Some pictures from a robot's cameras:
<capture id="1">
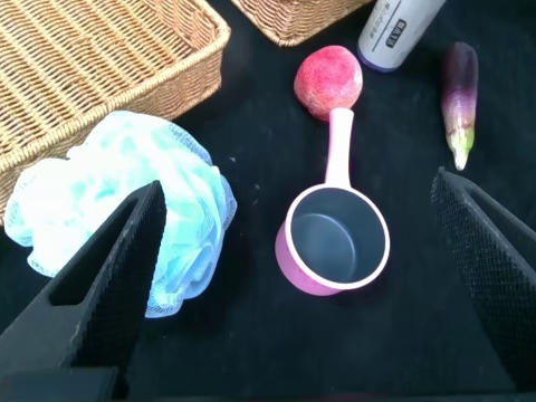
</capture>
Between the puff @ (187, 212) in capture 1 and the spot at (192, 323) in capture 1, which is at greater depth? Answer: the spot at (192, 323) in capture 1
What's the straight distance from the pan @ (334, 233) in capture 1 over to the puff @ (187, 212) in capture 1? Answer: about 16.6cm
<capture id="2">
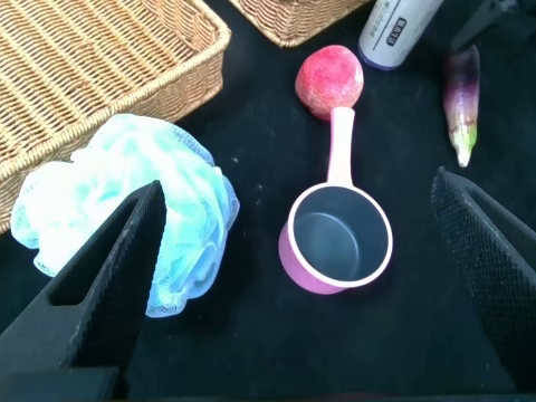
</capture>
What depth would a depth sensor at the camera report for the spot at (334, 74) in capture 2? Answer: about 34.6cm
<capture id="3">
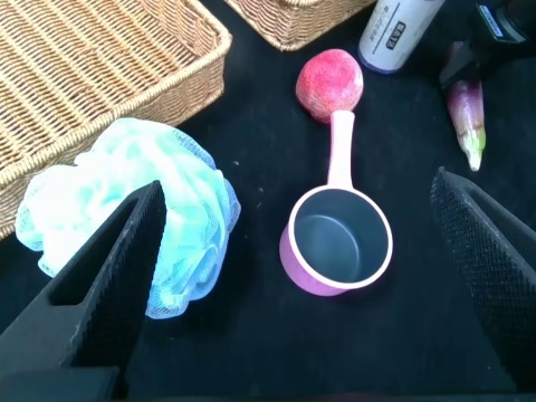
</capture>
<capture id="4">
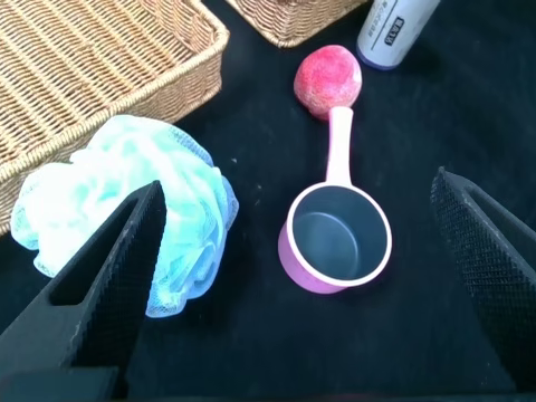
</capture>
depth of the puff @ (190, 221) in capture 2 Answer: about 22.6cm
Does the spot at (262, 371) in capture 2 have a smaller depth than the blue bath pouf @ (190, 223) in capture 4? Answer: no
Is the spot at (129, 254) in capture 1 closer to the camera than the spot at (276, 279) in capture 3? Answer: yes
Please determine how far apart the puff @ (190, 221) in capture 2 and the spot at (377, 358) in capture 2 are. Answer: about 20.2cm
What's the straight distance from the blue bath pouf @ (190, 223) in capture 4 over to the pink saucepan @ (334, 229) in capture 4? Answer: about 16.3cm
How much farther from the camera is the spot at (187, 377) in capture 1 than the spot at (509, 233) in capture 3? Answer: 17.8cm
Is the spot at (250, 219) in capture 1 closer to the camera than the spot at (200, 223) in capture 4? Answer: no
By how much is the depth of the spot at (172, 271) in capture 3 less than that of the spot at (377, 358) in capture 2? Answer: 7.9cm
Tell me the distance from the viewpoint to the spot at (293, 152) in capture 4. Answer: about 37.4cm
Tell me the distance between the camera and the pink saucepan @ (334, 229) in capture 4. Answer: about 34.5cm
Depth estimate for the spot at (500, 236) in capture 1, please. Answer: about 9.0cm
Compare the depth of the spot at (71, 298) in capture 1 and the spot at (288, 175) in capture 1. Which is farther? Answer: the spot at (288, 175) in capture 1
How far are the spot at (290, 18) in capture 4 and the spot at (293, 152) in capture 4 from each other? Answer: about 15.2cm
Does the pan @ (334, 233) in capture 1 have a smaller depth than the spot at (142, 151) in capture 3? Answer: no
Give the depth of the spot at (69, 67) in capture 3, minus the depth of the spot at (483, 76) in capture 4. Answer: -11.7cm
